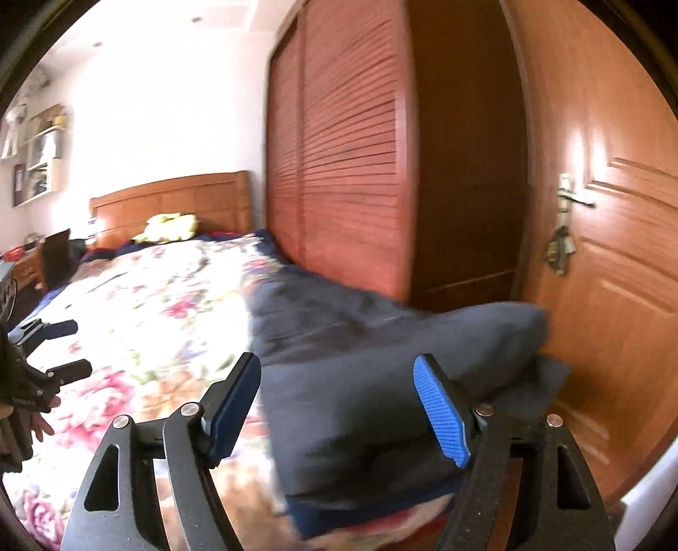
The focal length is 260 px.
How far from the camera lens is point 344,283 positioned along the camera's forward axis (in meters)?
0.767

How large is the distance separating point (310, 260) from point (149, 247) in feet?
4.272

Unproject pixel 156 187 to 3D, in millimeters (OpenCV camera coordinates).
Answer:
(-1383, -775, 1550)

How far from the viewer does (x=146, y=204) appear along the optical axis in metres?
1.576

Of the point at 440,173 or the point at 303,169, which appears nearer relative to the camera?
the point at 440,173

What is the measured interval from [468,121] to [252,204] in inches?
75.13

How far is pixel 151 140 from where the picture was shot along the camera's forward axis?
1476 mm

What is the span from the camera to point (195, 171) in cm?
173.6

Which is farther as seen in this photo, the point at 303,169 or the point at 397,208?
the point at 303,169

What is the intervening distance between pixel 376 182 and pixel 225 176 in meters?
1.657

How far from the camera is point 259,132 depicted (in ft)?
6.062

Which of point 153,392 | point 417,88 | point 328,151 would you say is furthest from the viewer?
point 328,151

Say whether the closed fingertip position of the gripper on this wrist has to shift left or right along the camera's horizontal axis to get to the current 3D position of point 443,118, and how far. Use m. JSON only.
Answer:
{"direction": "right", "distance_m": 0.193}

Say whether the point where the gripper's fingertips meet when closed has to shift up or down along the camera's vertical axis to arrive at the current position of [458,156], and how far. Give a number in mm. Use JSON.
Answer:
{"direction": "up", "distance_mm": 292}

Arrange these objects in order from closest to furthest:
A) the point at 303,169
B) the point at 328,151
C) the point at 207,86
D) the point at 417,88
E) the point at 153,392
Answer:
the point at 417,88
the point at 153,392
the point at 328,151
the point at 303,169
the point at 207,86

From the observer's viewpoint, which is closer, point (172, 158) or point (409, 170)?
point (409, 170)

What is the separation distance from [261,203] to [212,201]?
1.424 ft

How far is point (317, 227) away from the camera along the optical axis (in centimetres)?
89.0

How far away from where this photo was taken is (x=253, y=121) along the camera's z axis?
1791 mm

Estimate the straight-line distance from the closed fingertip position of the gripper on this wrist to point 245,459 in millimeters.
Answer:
336

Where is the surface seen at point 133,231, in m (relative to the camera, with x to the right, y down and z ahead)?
(-1.608, -0.452, 1.573)

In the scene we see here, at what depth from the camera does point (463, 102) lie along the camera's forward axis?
1.234 feet

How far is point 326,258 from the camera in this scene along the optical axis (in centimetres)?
86.1

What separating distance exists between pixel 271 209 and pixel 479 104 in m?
1.389

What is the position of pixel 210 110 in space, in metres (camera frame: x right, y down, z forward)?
(-1.042, -1.464, 1.607)

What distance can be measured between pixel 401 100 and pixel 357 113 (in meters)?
0.169

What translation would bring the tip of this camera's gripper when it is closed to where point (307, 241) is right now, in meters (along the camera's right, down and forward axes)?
(-0.119, -0.219, 0.887)
